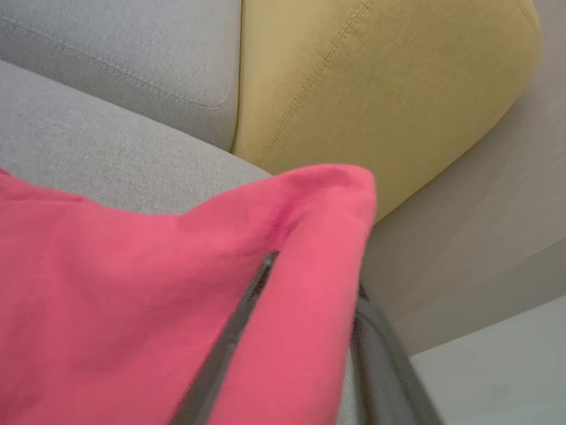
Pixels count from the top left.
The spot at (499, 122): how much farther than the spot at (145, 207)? 21.1 cm
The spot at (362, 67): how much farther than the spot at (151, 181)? 10.0 cm
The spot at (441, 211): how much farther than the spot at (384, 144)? 6.4 cm
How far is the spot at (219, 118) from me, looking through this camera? 45.0 cm
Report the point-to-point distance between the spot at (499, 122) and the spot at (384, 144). 19.5 cm
